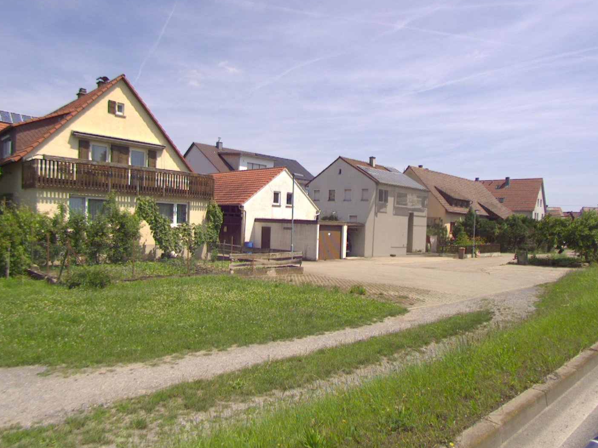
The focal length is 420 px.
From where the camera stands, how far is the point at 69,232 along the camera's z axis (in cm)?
1641

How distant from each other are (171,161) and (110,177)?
5274 millimetres

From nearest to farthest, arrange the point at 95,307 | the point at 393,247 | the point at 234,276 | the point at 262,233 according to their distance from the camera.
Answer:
the point at 95,307, the point at 234,276, the point at 262,233, the point at 393,247

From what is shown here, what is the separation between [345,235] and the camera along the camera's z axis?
29105 mm

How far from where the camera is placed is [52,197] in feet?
57.0

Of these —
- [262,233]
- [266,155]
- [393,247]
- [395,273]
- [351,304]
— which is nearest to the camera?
[351,304]

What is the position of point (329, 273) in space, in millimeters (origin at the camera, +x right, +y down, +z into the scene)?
(1339, 2109, 18941)

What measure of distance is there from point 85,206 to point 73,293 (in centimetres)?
966

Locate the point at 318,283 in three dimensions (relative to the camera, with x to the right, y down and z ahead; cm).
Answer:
(66, 198, 1465)

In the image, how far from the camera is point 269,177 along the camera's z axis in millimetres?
32085

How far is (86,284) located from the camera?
11.0 meters

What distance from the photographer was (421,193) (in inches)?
1954

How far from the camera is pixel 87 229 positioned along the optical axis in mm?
16713

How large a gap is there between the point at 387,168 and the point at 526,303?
130ft

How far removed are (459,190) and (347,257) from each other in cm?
3864

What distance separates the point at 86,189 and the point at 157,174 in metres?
3.58

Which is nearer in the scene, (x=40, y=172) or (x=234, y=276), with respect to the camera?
(x=234, y=276)

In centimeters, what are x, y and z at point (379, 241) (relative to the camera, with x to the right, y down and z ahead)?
(807, 165, 4350)

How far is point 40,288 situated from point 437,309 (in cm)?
998

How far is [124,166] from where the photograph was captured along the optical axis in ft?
63.1

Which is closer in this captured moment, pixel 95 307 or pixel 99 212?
pixel 95 307

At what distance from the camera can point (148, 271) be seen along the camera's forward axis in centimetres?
1567

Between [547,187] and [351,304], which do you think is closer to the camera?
[351,304]
